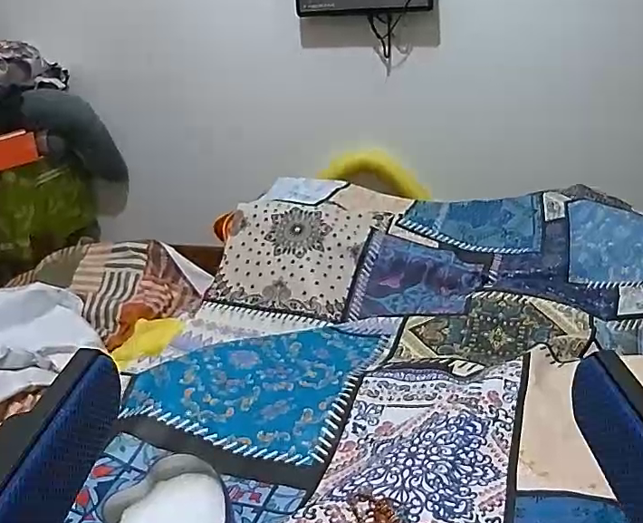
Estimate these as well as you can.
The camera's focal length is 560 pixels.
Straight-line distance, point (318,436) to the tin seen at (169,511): 16 cm.
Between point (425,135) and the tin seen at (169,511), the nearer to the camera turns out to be the tin seen at (169,511).
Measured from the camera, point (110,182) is 197 cm away.
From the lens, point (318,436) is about 49 cm away.
